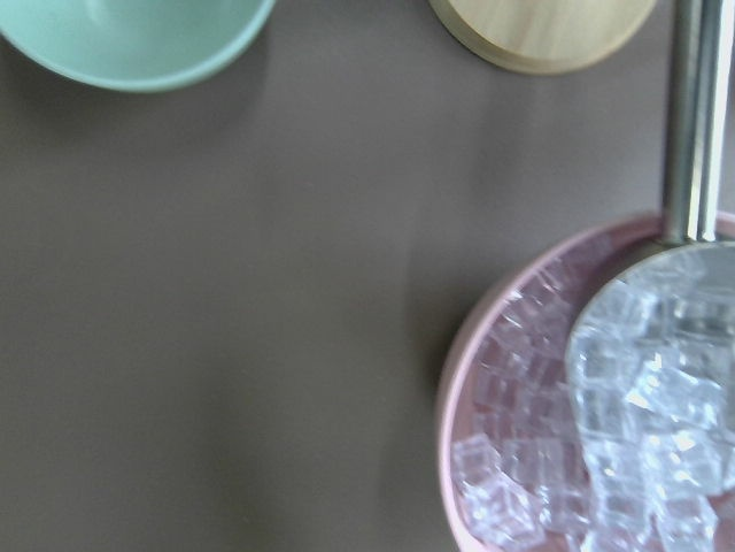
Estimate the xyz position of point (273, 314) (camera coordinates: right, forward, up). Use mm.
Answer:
(-54, 299, -23)

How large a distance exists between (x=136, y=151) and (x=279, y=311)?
115 millimetres

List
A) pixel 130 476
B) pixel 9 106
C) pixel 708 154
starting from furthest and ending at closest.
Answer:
pixel 130 476 > pixel 9 106 > pixel 708 154

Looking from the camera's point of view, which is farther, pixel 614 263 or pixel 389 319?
pixel 389 319

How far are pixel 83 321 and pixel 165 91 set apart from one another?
132 mm

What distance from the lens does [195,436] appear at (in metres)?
0.300

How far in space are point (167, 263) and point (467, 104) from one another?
0.191m

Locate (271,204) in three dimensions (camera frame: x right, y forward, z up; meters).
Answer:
(-0.054, 0.295, 0.039)

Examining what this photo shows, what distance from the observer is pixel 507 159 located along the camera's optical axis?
1.012 feet

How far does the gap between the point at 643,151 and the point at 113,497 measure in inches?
14.45

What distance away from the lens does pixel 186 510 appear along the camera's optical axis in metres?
0.302

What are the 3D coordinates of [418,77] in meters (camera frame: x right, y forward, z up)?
(0.028, 0.299, 0.111)

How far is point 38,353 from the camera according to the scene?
28.6 centimetres

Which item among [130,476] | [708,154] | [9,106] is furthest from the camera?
[130,476]

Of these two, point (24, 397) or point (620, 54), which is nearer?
point (24, 397)

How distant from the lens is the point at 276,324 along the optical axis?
0.984ft

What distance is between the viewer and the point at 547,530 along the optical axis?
246 millimetres

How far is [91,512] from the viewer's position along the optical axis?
0.971 feet

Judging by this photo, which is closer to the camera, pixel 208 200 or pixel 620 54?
pixel 208 200

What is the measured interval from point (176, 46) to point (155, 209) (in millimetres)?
87

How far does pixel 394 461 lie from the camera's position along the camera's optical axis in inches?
12.36

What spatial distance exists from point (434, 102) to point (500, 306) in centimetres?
13.5

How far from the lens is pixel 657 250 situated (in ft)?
0.729
